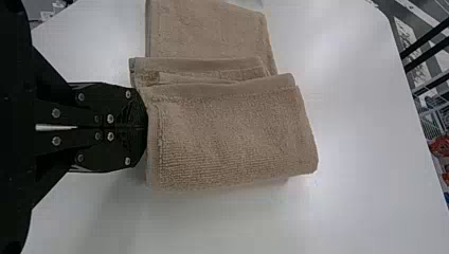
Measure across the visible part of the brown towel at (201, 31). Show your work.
Real span ~ 17.9 cm
Edges: (146, 23), (269, 41)
Apparent span = sqrt((269 - 146)**2 + (41 - 23)**2) = 124 px
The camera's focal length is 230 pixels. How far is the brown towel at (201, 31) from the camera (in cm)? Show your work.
Depth = focal length * real span / apparent span = 230 * 17.9 / 124 = 33.2 cm
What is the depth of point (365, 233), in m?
0.267
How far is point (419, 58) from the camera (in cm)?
191.4
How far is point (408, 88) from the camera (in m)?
0.513
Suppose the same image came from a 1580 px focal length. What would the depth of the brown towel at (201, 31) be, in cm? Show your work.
Depth = focal length * real span / apparent span = 1580 * 17.9 / 124 = 228.1 cm
